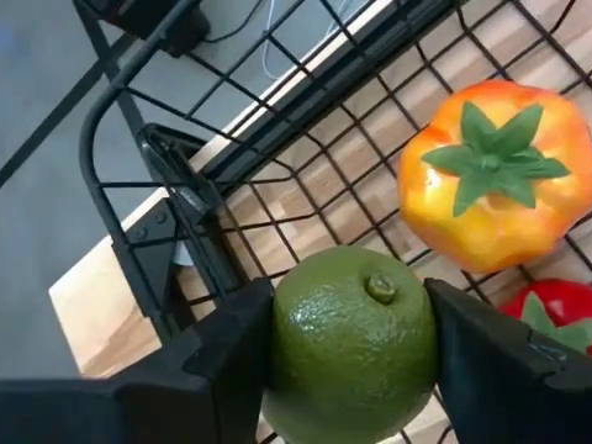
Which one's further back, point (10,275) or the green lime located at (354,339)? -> point (10,275)
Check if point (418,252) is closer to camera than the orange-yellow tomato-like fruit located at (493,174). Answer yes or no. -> no
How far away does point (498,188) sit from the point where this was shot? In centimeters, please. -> about 14.2 cm
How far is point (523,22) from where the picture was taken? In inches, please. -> about 7.8 in
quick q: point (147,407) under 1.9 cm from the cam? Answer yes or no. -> no
